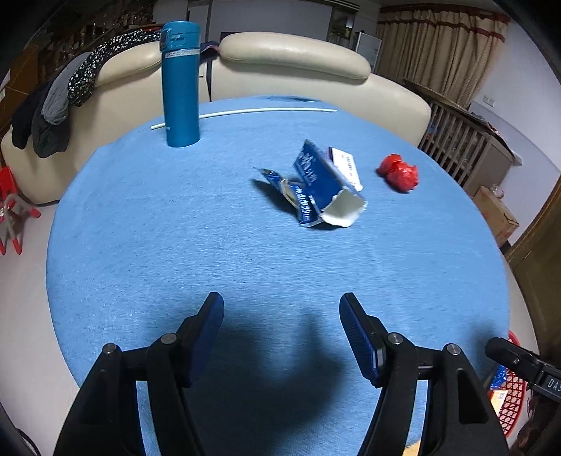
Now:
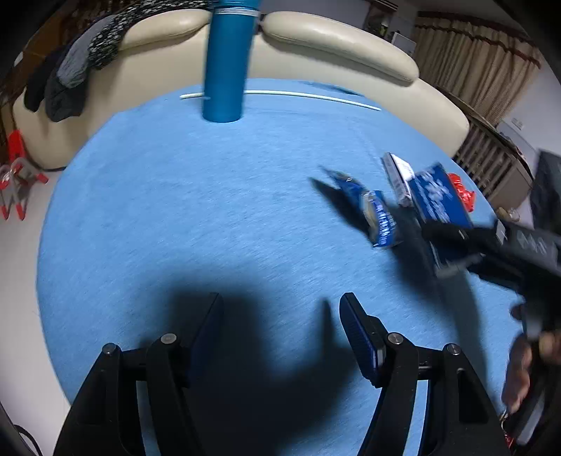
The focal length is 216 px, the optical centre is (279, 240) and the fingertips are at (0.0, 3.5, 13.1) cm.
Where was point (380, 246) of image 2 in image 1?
[304, 223]
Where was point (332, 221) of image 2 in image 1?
[263, 209]
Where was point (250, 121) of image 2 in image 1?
[206, 142]
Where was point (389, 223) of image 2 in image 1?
[309, 203]
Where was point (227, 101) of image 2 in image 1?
[185, 129]
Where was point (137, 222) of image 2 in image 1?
[120, 228]
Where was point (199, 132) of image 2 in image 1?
[164, 157]
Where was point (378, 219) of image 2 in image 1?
[298, 200]
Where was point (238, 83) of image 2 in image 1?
[192, 113]
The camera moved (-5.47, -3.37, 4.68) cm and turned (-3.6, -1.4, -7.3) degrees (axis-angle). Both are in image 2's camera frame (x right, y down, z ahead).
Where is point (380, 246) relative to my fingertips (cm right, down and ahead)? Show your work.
In image 1: (304, 223)
Lens distortion: too large to triangulate
Depth ≈ 17.9 cm
Right of the camera ≈ 9.0 cm
Down from the camera ≈ 0.5 cm
Offset = (right, down, depth) - fingertips = (9.0, 0.5, 17.9) - (0.0, 3.5, 13.1) = (9.0, -3.0, 4.8) cm
Between the fingers? no
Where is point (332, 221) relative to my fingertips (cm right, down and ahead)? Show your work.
In image 1: (263, 209)
Lens distortion: small
Without the rotation = (263, 209) rotated by (3.6, 1.4, 7.3) degrees = (273, 194)
Shift in x = 273 - 332 = -59 px
Pixels from centre = 273 - 279 = -6 px
Depth = (focal length × move right - pixels from centre × move ahead) / shift = (216 × (-5.47) - (-6) × 4.68) / (-59) = (-1181.52 - (-28.08)) / (-59) = -1153.44 / (-59) = 19.5 cm
Right of the camera = (x - centre x) × depth / focal length = (332 - 279) × 19.5 / 216 = 4.8 cm
Down from the camera = (y - centre y) × depth / focal length = (221 - 240) × 19.5 / 216 = -1.7 cm
Offset = (right, down, depth) - fingertips = (4.8, -1.7, 19.5) - (0.0, 3.5, 13.1) = (4.8, -5.2, 6.4) cm
Between the fingers? no
